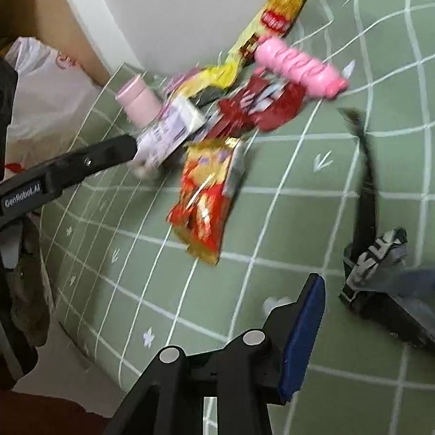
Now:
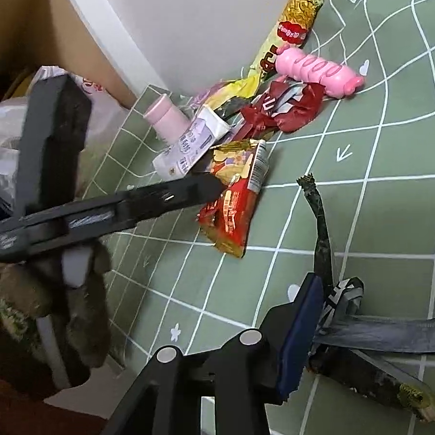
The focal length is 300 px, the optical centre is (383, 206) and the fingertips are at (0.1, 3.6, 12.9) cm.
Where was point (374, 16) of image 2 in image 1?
[365, 16]
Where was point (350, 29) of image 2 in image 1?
[337, 25]
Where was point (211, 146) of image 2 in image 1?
[185, 140]
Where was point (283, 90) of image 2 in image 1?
[263, 86]
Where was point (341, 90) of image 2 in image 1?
[323, 92]
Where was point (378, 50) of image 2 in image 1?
[366, 53]
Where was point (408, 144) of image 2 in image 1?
[390, 158]
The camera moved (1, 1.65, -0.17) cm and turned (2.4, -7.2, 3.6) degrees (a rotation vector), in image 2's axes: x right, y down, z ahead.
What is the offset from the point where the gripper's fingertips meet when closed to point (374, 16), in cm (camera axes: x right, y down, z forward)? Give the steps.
Same point in image 1: (365, 16)
Lens distortion: too large to triangulate
Depth by eye ≈ 22.4 cm
Right of the camera ≈ -0.8 cm
Down from the camera ≈ -16.7 cm
Offset = (right, down, depth) - fingertips = (-0.8, -16.7, 22.4) - (0.1, 3.6, 12.9) = (-0.9, -20.3, 9.5) cm
Between the fingers? no
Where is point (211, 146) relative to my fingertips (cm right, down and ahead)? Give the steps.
Same point in image 1: (185, 140)
Lens distortion: too large to triangulate
Depth by eye ≈ 23.2 cm
Right of the camera ≈ -15.4 cm
Down from the camera ≈ -5.4 cm
Offset = (right, down, depth) - fingertips = (-15.4, -5.4, 23.2) - (0.1, 3.6, 12.9) = (-15.5, -9.0, 10.3) cm
Between the fingers? no
